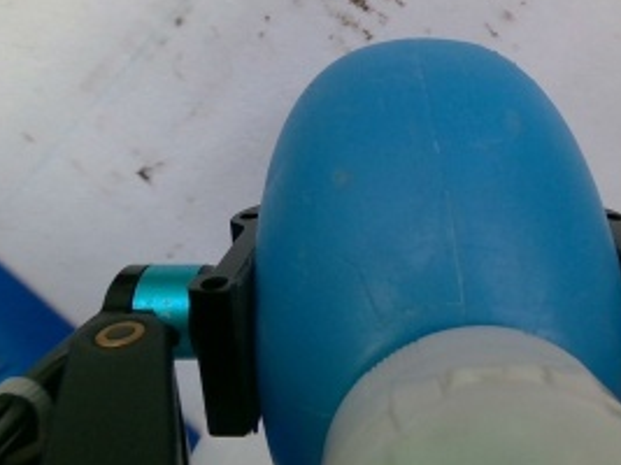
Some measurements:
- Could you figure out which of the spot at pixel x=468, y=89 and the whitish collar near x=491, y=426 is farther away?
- the spot at pixel x=468, y=89
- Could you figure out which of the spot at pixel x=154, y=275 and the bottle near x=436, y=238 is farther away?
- the spot at pixel x=154, y=275
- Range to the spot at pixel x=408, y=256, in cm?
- 7.6cm
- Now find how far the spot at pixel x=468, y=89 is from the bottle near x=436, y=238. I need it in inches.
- 1.3in
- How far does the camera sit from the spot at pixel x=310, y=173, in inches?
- 3.5in
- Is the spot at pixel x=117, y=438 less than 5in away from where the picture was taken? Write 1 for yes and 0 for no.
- 1
